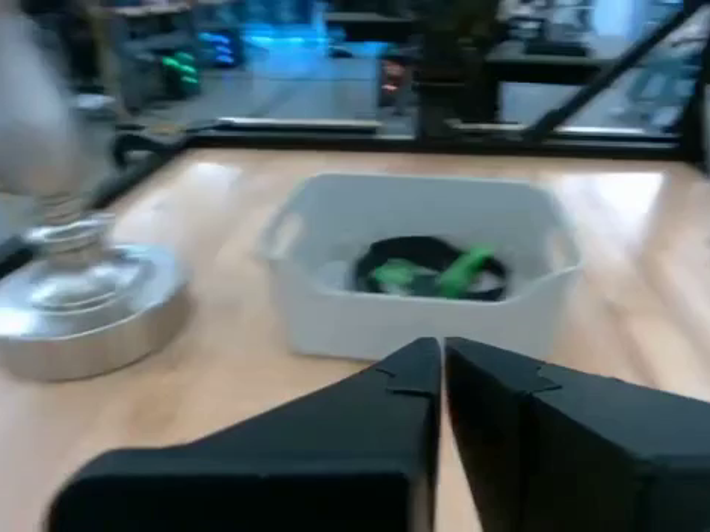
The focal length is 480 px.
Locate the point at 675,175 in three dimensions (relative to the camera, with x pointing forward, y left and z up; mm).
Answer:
(600, -424, 121)

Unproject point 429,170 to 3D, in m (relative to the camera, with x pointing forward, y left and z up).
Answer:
(0.631, -0.100, 0.126)

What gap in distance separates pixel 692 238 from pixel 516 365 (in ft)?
1.576

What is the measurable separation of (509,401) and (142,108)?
4.294 meters

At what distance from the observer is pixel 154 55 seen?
380.4 centimetres

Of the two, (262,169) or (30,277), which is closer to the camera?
(30,277)

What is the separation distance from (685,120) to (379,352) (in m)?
0.597

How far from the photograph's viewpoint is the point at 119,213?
21.01 inches

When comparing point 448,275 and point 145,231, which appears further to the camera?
point 145,231

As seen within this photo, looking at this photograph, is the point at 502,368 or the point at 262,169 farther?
the point at 262,169

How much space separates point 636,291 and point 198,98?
3976 mm

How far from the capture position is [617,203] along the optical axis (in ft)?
1.720

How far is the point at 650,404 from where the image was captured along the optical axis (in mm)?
60

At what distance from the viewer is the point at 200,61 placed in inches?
159.96

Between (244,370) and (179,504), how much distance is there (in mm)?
288

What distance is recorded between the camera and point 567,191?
558 mm

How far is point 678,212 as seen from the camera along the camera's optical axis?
19.69 inches

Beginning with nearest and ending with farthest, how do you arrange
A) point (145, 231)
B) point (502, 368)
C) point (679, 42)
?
point (502, 368)
point (145, 231)
point (679, 42)

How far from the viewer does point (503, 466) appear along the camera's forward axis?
0.076m

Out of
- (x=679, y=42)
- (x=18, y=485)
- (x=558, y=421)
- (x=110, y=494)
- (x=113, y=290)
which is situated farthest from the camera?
(x=679, y=42)

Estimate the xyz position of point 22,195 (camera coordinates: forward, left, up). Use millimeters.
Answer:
(296, 195, 41)

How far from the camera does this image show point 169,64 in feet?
12.668

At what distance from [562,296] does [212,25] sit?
438.1 centimetres
